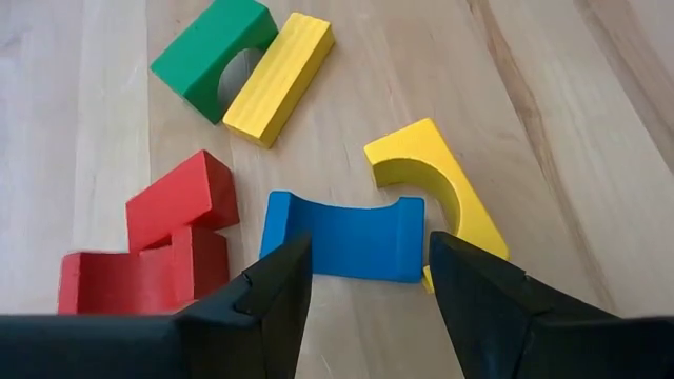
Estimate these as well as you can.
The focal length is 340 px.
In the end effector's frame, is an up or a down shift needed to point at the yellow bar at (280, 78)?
up
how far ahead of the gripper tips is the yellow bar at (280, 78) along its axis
around 8.3 centimetres
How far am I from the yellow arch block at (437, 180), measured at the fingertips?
around 4.5 centimetres
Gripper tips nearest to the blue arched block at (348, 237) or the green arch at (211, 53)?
the blue arched block
